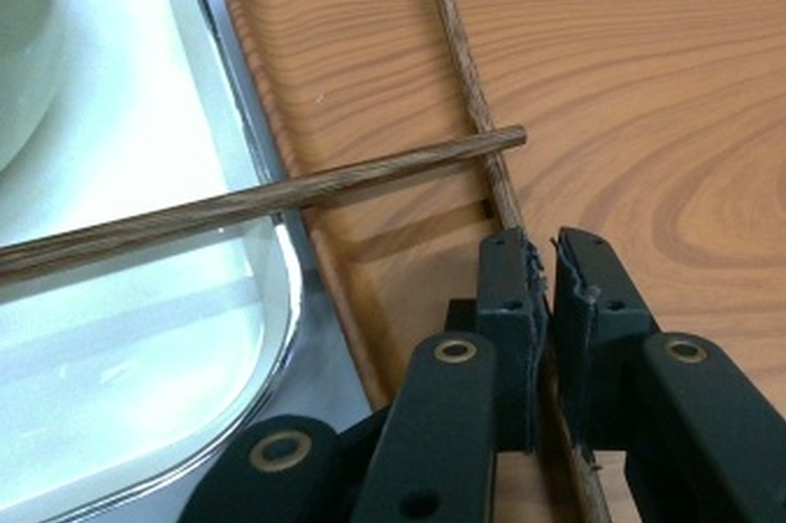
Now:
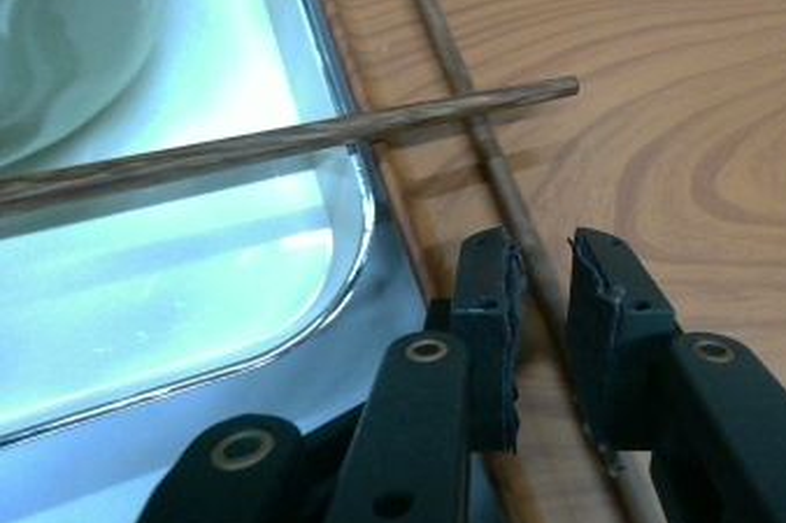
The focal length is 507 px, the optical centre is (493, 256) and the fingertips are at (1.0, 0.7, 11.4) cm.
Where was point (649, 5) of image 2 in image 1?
[600, 41]
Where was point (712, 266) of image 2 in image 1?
[680, 316]
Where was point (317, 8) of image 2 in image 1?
[238, 61]
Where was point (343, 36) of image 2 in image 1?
[268, 90]
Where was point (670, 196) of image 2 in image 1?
[631, 243]
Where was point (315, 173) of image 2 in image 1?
[242, 241]
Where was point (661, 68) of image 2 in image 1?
[615, 106]
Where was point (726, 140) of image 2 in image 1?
[686, 179]
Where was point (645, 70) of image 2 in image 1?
[598, 110]
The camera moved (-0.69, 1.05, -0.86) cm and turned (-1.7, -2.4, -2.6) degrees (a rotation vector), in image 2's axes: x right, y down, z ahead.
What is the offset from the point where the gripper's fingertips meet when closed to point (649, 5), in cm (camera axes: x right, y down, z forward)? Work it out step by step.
Match in image 1: (600, 41)
Lens distortion: small
Corrected for the turn = (600, 41) rotated by (1.7, 2.4, 2.6) degrees = (634, 26)
Disparity in y = 26 − 5 = 21 px
Pixels from centre = 26 − 256 = -230 px
Depth = (focal length × move down − pixels from centre × move ahead) / disparity = (507 × 1.05 − (-230) × (-0.86)) / 21 = (532.35 − 197.8) / 21 = 334.55 / 21 = 15.9 cm
Right of the camera = (x − centre x) × depth / focal length = (649 − 493) × 15.9 / 507 = 4.9 cm
Down from the camera = (y − centre y) × depth / focal length = (5 − 256) × 15.9 / 507 = -7.9 cm
Offset = (right, down, depth) − fingertips = (4.9, -7.9, 15.9) − (1.0, 0.7, 11.4) = (3.9, -8.6, 4.5) cm
Would the fingertips close on that exact spot? no
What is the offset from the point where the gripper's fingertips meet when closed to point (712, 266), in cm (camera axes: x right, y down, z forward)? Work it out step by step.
Match in image 1: (680, 316)
Lens distortion: small
Corrected for the turn = (680, 316) rotated by (1.7, 2.4, 2.6) degrees = (701, 311)
Disparity in y = 311 − 266 = 45 px
Pixels from centre = 311 − 256 = 55 px
Depth = (focal length × move down − pixels from centre × move ahead) / disparity = (507 × 1.05 − 55 × (-0.86)) / 45 = (532.35 − (-47.3)) / 45 = 579.65 / 45 = 12.9 cm
Right of the camera = (x − centre x) × depth / focal length = (712 − 493) × 12.9 / 507 = 5.6 cm
Down from the camera = (y − centre y) × depth / focal length = (266 − 256) × 12.9 / 507 = 0.3 cm
Offset = (right, down, depth) − fingertips = (5.6, 0.3, 12.9) − (1.0, 0.7, 11.4) = (4.6, -0.4, 1.5) cm
Would the fingertips close on that exact spot? no
